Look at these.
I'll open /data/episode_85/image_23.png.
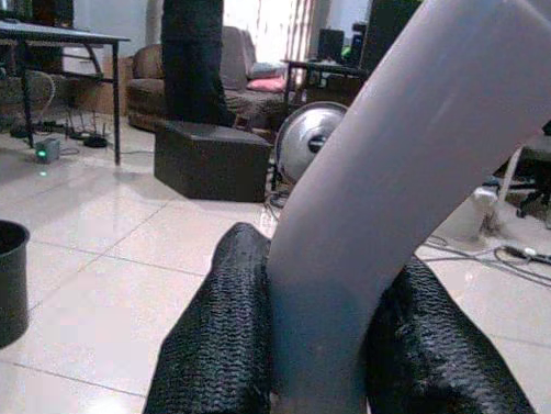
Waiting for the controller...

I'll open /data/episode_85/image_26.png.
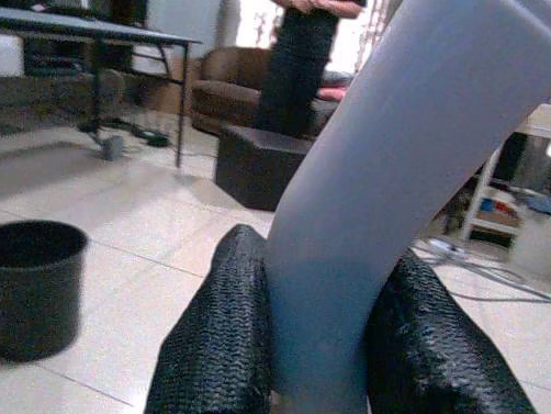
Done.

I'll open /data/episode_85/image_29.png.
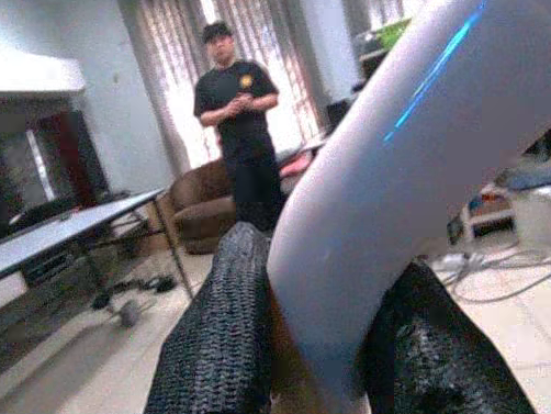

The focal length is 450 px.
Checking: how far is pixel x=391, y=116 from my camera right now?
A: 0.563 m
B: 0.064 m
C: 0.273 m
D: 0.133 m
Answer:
B
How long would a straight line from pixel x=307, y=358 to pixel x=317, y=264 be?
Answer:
0.017 m
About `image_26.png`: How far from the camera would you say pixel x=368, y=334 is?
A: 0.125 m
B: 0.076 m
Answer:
B
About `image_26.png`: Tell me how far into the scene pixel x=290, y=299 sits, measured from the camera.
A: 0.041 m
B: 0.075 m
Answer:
B
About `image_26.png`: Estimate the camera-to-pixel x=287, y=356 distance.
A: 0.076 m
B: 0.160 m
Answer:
A
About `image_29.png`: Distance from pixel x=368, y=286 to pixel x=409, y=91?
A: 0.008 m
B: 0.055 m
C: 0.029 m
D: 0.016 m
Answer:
C
